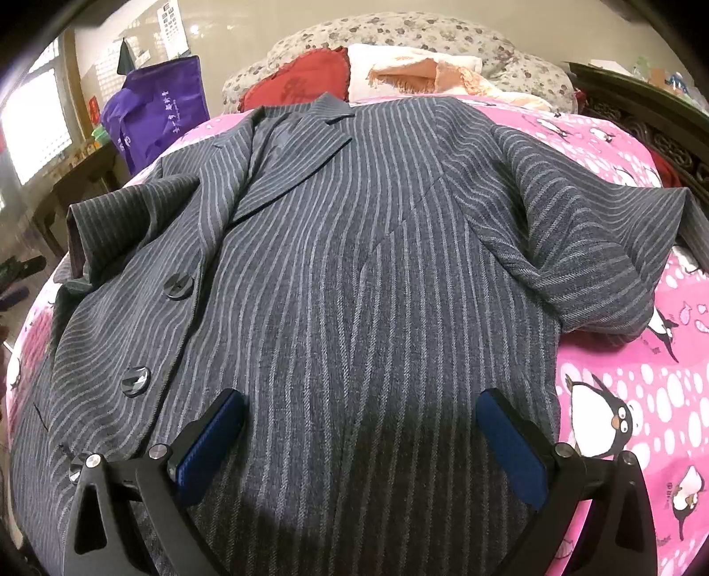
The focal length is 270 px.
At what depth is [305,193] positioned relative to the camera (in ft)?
0.668

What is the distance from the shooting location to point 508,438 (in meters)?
0.075

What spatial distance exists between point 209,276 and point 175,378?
0.071 metres

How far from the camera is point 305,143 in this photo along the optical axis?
228mm

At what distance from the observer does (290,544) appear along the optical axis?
0.242ft

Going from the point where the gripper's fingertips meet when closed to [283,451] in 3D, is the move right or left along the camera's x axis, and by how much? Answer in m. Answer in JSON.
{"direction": "left", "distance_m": 0.029}

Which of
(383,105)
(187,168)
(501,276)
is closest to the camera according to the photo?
(501,276)

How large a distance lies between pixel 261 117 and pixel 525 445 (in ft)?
1.353

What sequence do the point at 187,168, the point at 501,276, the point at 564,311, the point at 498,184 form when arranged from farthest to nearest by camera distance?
1. the point at 187,168
2. the point at 498,184
3. the point at 501,276
4. the point at 564,311

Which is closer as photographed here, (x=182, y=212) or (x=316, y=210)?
(x=316, y=210)

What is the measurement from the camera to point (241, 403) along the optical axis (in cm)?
10.3

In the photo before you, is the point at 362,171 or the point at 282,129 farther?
the point at 282,129

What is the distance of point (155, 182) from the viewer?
0.209 meters

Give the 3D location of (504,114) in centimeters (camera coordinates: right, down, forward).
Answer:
(19.3, -26.0, 24.5)

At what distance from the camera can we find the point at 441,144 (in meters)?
0.181

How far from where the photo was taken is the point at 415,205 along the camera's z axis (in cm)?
16.5

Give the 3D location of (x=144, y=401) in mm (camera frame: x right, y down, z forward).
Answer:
(-111, 46, 106)

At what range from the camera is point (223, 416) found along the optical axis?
8.8 cm

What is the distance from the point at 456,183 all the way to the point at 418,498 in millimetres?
183

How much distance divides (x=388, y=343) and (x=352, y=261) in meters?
0.055

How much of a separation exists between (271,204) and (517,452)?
23.0cm

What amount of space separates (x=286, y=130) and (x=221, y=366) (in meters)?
0.260

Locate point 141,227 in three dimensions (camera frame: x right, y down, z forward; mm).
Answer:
(-220, -89, 206)

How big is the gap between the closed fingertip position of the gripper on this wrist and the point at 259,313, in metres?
0.063

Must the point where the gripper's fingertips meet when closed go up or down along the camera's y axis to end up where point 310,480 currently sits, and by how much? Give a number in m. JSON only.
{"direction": "down", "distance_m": 0.026}

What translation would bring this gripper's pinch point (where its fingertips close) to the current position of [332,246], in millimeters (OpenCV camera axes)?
(-15, -76, 27)
